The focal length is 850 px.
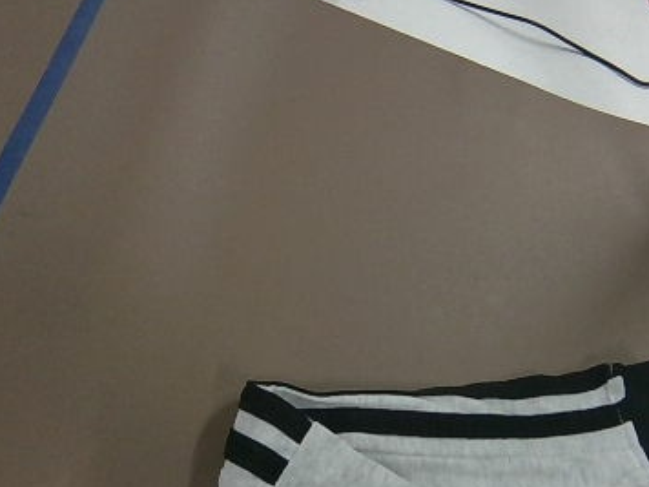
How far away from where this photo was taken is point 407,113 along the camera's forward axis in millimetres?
477

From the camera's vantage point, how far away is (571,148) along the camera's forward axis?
49.8 centimetres

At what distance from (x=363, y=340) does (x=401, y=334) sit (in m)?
0.02

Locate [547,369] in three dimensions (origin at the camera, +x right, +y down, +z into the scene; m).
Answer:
(0.112, 0.063, 0.417)

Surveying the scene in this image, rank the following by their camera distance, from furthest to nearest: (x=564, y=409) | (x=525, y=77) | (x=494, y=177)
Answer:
(x=525, y=77) > (x=494, y=177) > (x=564, y=409)

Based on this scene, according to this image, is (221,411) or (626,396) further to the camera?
(626,396)

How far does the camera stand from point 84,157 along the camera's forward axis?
1.338 ft

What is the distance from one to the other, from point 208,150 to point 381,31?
0.460 ft

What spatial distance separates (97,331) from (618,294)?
0.27 metres

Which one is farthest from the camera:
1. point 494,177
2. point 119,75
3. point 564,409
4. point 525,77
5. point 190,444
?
point 525,77

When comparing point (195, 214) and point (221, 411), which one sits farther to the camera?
point (195, 214)

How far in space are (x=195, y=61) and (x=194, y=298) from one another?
13.8 centimetres

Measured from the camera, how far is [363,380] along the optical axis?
38.7 centimetres

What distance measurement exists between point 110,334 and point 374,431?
0.12 m

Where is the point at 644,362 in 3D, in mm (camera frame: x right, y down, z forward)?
(162, 60, 420)

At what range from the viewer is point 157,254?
0.39 metres

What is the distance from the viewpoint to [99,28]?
0.45 meters

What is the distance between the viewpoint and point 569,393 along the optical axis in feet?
1.35

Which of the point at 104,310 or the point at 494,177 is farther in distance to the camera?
the point at 494,177

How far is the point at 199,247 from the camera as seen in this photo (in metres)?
0.40

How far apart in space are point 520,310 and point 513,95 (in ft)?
0.47

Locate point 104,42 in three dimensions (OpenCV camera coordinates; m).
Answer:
(-0.110, -0.100, 0.445)

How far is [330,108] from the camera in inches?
18.26
